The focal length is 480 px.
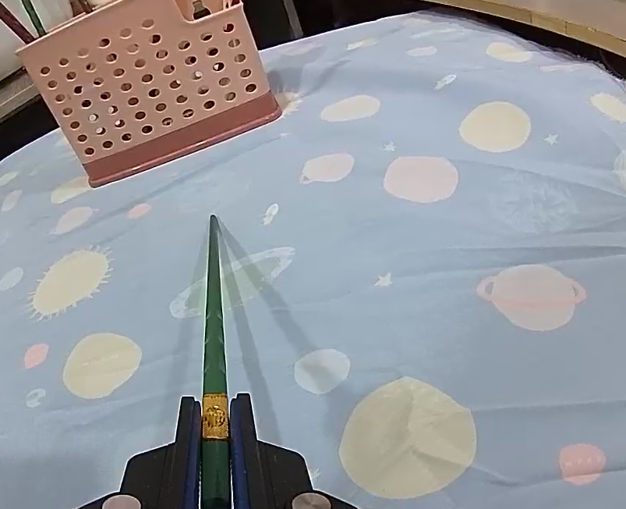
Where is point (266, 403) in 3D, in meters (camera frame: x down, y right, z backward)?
(0.064, -0.019, -0.200)

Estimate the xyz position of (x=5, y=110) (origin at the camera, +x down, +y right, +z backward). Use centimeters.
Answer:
(-22.3, -43.4, -58.0)

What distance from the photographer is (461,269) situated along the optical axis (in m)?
0.234

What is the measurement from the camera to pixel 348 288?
0.241 metres

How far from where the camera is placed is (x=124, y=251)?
311 mm

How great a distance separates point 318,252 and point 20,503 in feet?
0.669

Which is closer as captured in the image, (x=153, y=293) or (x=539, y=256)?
(x=539, y=256)

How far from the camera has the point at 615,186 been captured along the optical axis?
0.250 metres

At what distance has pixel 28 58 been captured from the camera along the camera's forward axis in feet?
1.044

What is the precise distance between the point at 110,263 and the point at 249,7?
0.641 m

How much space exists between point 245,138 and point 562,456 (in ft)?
1.072

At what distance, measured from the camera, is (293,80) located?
17.96 inches

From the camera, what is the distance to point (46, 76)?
333mm

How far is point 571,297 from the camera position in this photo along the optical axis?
0.676 feet

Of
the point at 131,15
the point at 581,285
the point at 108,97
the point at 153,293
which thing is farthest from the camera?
the point at 108,97

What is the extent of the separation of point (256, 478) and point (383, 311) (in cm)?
15.0

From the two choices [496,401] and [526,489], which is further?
[496,401]

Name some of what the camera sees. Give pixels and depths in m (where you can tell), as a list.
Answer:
- green chopstick [214,307]
- pink perforated utensil holder [151,88]: 0.361 m
